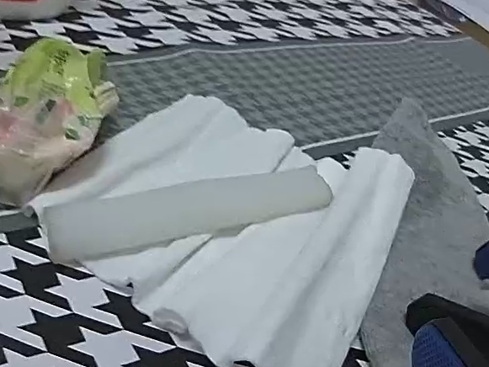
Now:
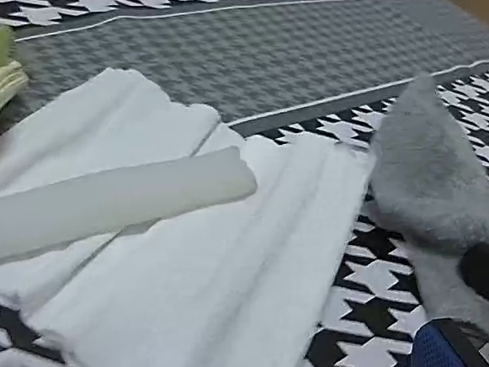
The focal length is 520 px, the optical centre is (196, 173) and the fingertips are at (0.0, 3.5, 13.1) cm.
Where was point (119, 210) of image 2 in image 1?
[214, 215]
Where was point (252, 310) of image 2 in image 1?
[315, 307]
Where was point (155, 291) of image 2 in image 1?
[250, 284]
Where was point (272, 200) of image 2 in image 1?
[332, 214]
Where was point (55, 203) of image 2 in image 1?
[157, 206]
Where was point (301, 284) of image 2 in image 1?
[353, 285]
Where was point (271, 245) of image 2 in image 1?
[330, 251]
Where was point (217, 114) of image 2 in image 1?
[291, 139]
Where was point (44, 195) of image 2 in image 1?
[147, 199]
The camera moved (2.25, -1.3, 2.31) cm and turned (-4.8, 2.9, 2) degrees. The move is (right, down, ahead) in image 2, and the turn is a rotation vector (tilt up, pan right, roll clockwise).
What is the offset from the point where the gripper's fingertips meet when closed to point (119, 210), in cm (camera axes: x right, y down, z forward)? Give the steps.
Match in image 1: (214, 215)
Lens distortion: small
Corrected for the turn = (214, 215) rotated by (4.8, -2.9, -2) degrees = (188, 171)
Shift in x = 188 - 119 = 69 px
Pixels from centre = 188 - 196 = -8 px
Depth = (focal length * move right - pixels from centre * move ahead) / shift = (520 * 2.25 - (-8) * 2.31) / 69 = (1170 - (-18.48)) / 69 = 1188.48 / 69 = 17.2 cm
Right of the camera = (x - centre x) * depth / focal length = (119 - 196) * 17.2 / 520 = -2.5 cm
Down from the camera = (y - centre y) * depth / focal length = (210 - 173) * 17.2 / 520 = 1.2 cm
Offset = (right, down, depth) - fingertips = (-2.5, 1.2, 17.2) - (0.0, 3.5, 13.1) = (-2.5, -2.3, 4.1) cm
Would closing now pinch that exact spot? no
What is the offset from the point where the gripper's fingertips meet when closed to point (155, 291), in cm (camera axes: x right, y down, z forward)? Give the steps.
Match in image 1: (250, 284)
Lens distortion: small
Corrected for the turn = (250, 284) rotated by (4.8, -2.9, -2) degrees = (226, 237)
Shift in x = 226 - 155 = 71 px
Pixels from centre = 226 - 196 = 30 px
Depth = (focal length * move right - pixels from centre * move ahead) / shift = (520 * 2.25 - 30 * 2.31) / 71 = (1170 - 69.3) / 71 = 1100.7 / 71 = 15.5 cm
Right of the camera = (x - centre x) * depth / focal length = (155 - 196) * 15.5 / 520 = -1.2 cm
Down from the camera = (y - centre y) * depth / focal length = (291 - 173) * 15.5 / 520 = 3.5 cm
Offset = (right, down, depth) - fingertips = (-1.2, 3.5, 15.5) - (0.0, 3.5, 13.1) = (-1.2, 0.0, 2.4) cm
Would closing now pinch that exact spot? no
